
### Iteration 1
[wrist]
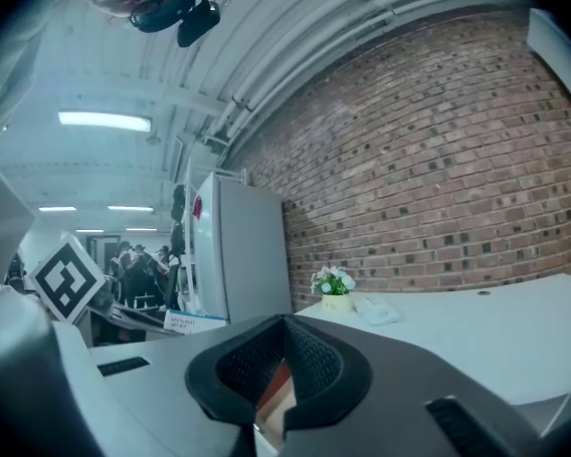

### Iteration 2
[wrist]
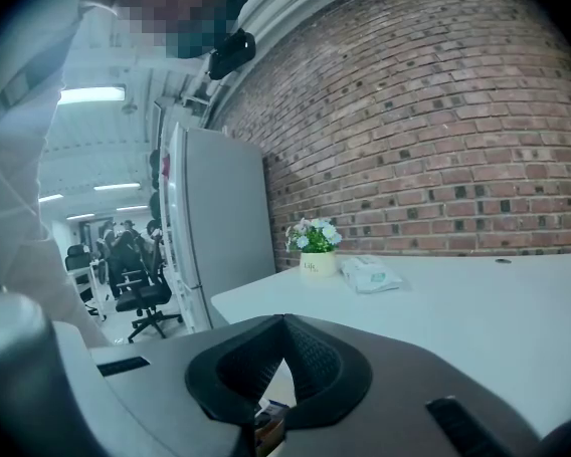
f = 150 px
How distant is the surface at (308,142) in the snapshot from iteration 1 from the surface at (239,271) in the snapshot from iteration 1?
1011 mm
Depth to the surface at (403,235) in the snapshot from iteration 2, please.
502 mm
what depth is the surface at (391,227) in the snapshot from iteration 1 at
657 mm
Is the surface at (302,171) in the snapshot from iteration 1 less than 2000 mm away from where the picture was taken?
Yep
